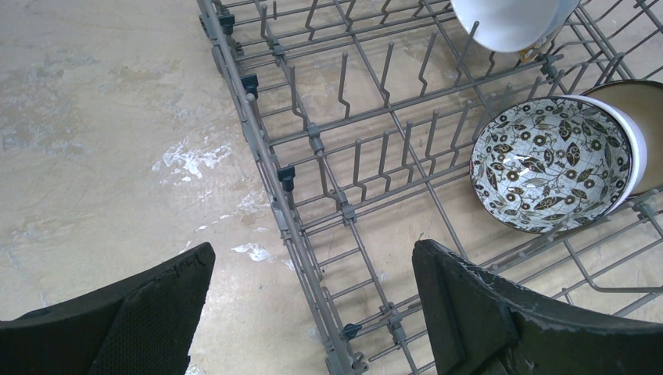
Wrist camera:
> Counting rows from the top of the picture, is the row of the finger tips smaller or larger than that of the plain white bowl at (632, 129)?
larger
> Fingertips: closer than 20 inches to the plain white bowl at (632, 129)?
yes
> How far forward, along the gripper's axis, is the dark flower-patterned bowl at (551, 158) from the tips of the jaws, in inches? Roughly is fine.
around 6 inches
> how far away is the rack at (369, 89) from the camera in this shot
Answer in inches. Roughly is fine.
around 16 inches
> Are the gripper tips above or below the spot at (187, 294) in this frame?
above
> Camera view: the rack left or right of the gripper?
right
